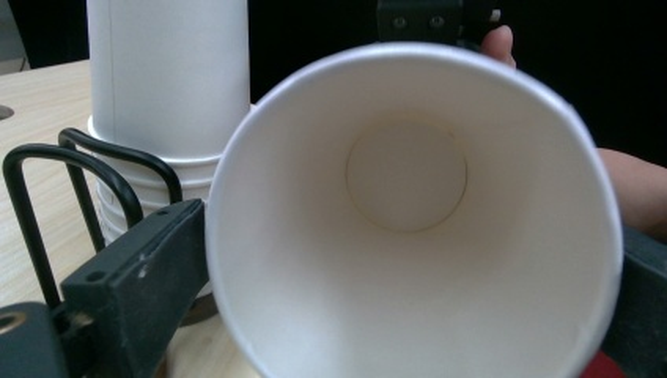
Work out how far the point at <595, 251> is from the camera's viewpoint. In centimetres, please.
Around 6.8 centimetres
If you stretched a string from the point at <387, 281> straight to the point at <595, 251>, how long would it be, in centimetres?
Around 6.4 centimetres
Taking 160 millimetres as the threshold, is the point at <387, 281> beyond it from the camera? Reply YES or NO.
NO
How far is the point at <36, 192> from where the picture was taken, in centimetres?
Around 30.0 centimetres
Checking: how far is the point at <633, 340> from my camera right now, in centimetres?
Around 6.6 centimetres
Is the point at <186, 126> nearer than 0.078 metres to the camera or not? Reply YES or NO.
NO
